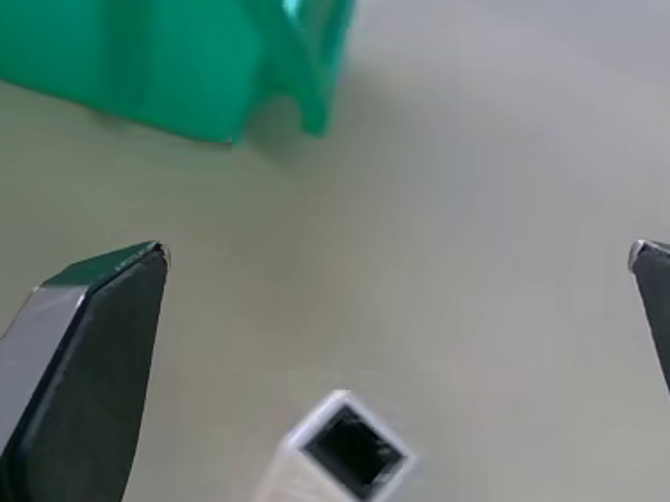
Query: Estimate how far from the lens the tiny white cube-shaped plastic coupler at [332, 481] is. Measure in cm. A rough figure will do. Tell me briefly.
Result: About 12 cm.
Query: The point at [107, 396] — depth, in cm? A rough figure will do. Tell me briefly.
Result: Somewhere near 8 cm.
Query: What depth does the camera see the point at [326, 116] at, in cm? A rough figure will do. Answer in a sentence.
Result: Its depth is about 19 cm.
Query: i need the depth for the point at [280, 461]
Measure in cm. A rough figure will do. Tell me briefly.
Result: Maybe 13 cm.
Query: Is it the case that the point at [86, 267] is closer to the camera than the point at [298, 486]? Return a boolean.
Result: true
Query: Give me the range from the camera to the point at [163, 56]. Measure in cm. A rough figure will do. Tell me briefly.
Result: Roughly 18 cm from the viewpoint.
